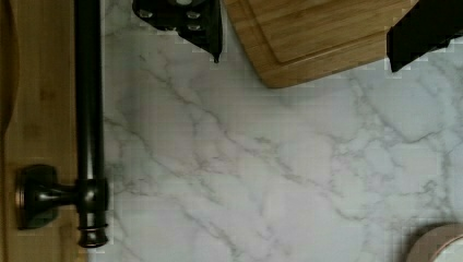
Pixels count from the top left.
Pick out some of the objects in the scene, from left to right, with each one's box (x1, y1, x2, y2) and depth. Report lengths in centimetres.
- dark bronze towel bar: [16, 0, 109, 248], 27.3 cm
- wooden cutting board: [225, 0, 417, 88], 34.5 cm

